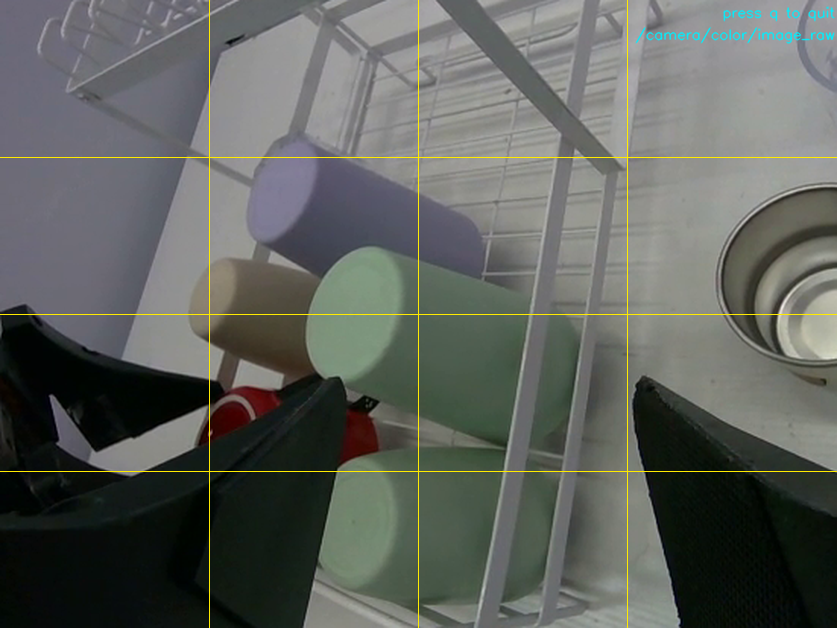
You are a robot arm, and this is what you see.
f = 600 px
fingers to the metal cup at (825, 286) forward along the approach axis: 12 centimeters
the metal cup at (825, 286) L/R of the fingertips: Right
